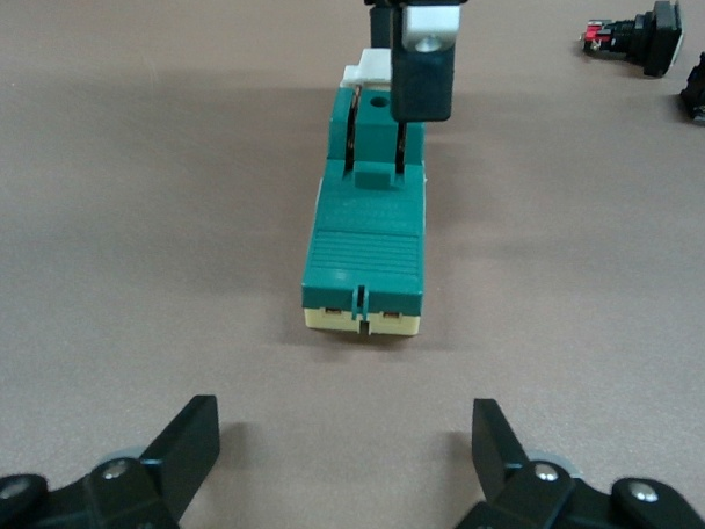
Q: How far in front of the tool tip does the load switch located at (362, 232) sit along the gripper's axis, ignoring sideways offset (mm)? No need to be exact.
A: 14 mm ahead.
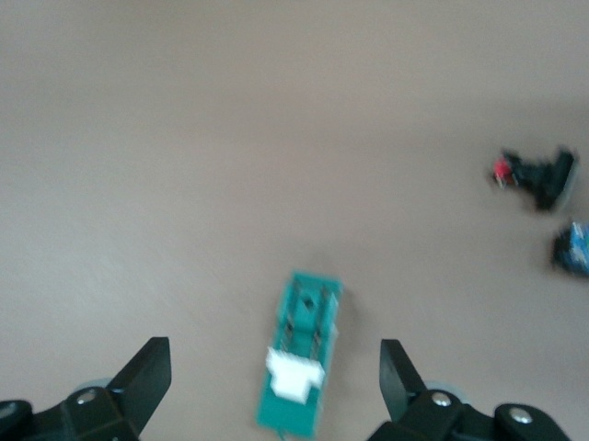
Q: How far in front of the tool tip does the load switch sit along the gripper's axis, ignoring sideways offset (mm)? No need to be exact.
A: 99 mm ahead.
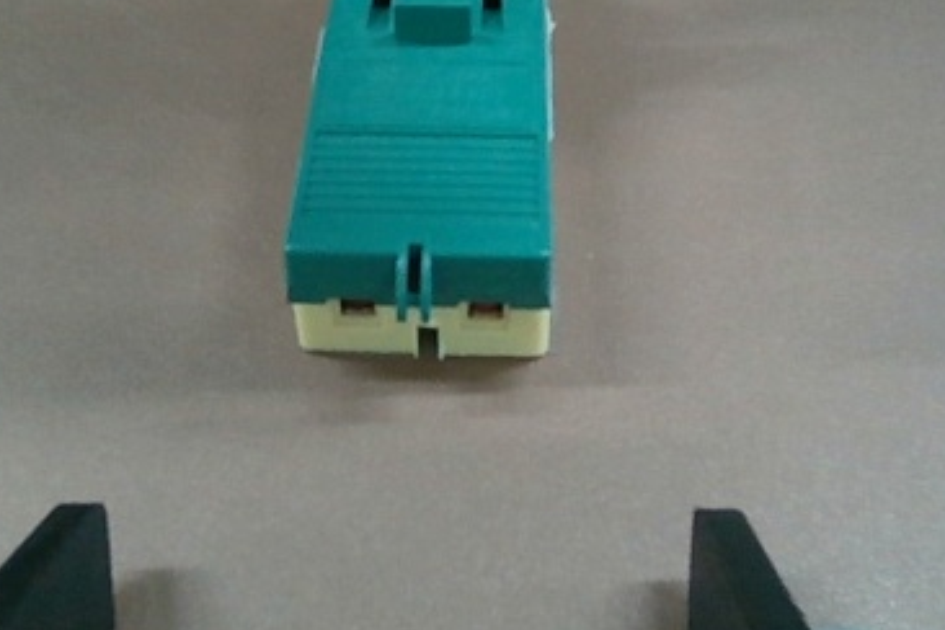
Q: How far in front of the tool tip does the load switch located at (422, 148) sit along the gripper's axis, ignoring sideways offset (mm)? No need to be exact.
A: 14 mm ahead.
